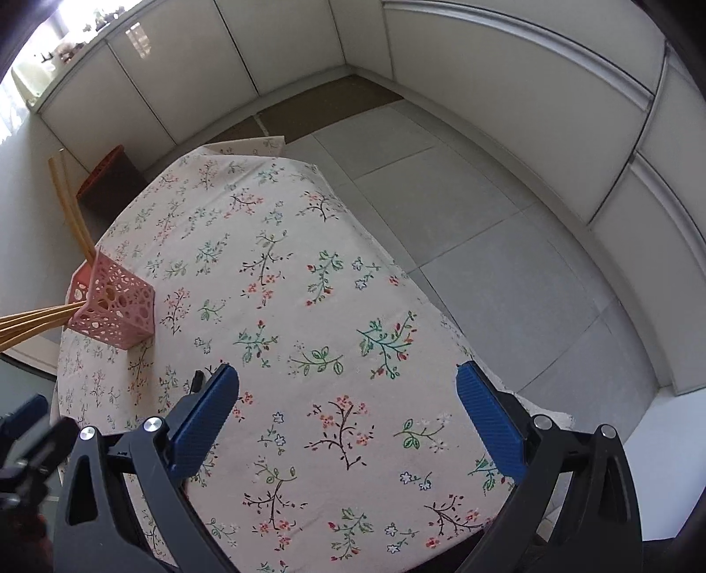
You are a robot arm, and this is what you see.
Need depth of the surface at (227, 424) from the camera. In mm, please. The camera is separated from the surface at (227, 424) by 198 mm.
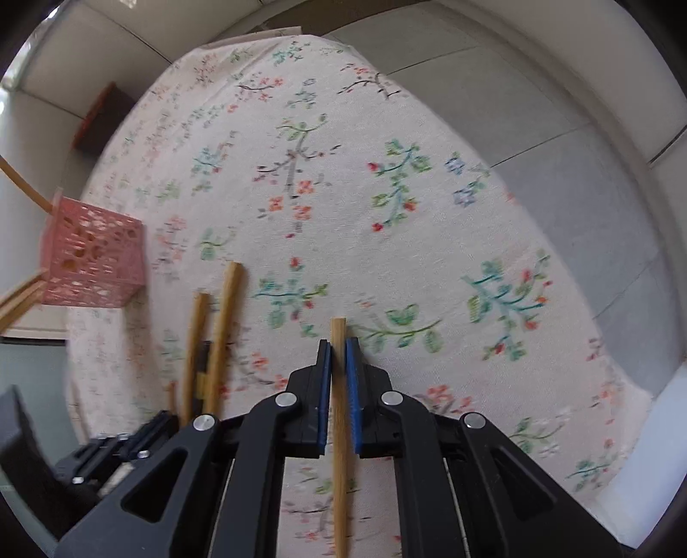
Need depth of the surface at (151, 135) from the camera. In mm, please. The camera is separated from the surface at (151, 135) by 220 mm.
